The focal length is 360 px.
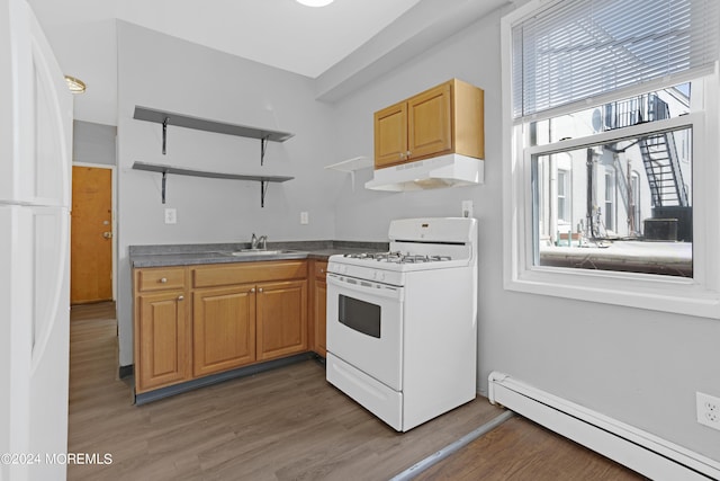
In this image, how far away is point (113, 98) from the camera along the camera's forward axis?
3.92 meters

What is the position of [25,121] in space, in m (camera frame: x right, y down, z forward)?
(-0.68, -0.24, 0.72)

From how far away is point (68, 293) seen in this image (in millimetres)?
1183

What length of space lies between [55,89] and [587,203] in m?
2.27

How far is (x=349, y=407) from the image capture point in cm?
210

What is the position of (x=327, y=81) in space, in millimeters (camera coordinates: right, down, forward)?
(-298, -1474, 3314)

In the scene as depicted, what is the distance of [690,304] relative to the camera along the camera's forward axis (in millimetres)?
1418

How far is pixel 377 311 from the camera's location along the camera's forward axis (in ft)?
6.40

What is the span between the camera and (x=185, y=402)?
7.05ft

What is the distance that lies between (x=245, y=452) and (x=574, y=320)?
68.2 inches

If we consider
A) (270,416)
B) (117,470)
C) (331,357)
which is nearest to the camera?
(117,470)

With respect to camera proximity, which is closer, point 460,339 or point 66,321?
point 66,321

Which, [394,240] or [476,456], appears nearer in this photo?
[476,456]

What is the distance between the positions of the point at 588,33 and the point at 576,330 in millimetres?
1498

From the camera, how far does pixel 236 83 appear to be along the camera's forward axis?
305 centimetres

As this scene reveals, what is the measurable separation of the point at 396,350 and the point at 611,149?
1487 mm

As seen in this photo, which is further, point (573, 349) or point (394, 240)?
point (394, 240)

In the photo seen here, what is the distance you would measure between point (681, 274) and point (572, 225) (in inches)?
21.2

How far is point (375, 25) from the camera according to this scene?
2609 millimetres

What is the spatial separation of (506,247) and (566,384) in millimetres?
772

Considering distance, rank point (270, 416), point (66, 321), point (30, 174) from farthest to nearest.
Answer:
1. point (270, 416)
2. point (66, 321)
3. point (30, 174)

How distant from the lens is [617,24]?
5.56 ft

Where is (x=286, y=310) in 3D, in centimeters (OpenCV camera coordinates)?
(-55, 52, 267)
